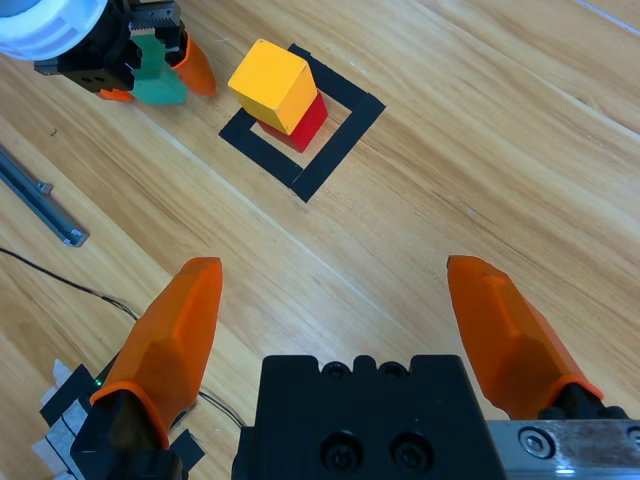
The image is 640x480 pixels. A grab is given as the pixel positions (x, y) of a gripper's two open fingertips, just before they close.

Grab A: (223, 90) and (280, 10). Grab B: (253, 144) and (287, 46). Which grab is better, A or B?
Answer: B

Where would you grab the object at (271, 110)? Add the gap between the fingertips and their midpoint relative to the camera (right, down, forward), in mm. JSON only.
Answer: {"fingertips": [[254, 141], [304, 54]], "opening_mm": 72, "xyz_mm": [-29, -108, 279]}

